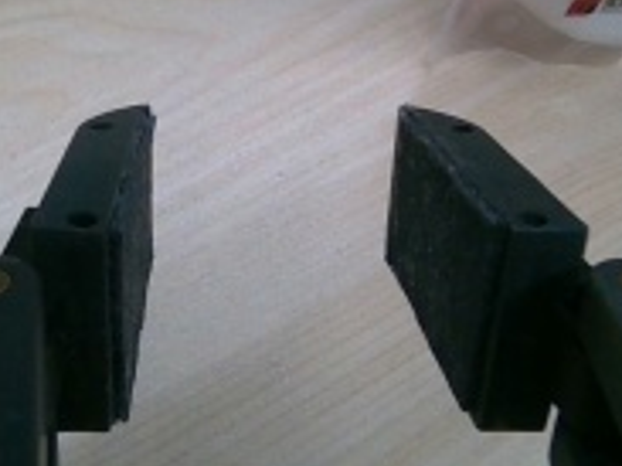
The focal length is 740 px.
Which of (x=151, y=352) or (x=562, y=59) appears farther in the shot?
(x=562, y=59)

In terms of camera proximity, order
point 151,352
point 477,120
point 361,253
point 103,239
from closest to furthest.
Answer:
point 103,239
point 151,352
point 361,253
point 477,120

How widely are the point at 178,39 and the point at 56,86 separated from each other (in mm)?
33

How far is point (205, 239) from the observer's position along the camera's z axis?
0.15 metres

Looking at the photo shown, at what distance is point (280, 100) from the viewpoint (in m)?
0.17

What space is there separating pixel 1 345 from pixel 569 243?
2.29 inches

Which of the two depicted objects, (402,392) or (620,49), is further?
(620,49)

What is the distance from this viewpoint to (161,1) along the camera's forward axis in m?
0.18

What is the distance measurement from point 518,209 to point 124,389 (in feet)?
0.16

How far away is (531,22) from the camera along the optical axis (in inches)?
7.29

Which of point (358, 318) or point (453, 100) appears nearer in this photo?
point (358, 318)

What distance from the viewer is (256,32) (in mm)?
182

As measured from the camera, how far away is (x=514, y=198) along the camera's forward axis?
0.09 m

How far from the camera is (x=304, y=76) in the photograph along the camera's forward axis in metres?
0.18

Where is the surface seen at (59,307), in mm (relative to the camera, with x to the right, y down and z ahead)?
(-27, 8, 78)

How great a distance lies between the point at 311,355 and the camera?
0.15 m

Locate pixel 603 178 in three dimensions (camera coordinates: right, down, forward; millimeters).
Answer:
(69, -13, 184)

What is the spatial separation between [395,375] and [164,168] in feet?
0.21

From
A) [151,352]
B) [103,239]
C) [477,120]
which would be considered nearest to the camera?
[103,239]

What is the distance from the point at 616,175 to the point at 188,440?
0.12 metres

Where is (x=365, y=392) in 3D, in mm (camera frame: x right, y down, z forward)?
(10, 30, 146)

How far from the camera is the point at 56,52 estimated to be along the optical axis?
0.17 meters
